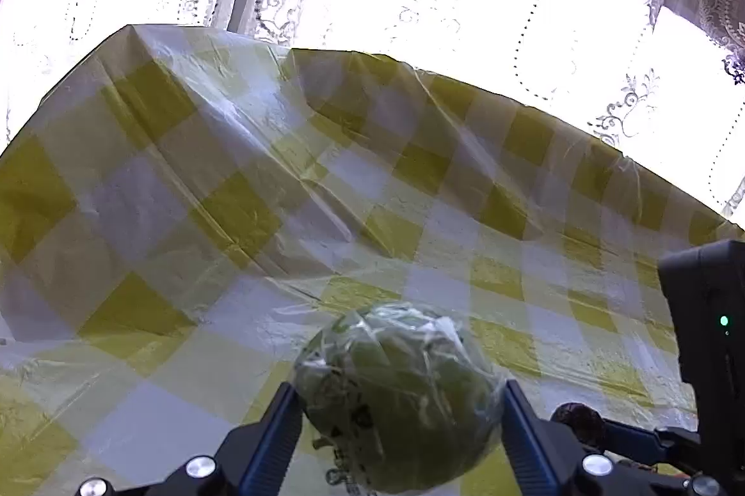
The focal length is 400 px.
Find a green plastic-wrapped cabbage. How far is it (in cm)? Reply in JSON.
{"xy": [399, 394], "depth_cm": 9.3}
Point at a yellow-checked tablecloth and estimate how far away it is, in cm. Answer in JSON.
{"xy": [178, 254], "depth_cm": 23.1}
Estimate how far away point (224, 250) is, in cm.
25.7
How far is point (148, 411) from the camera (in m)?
0.158
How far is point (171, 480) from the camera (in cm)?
6.6
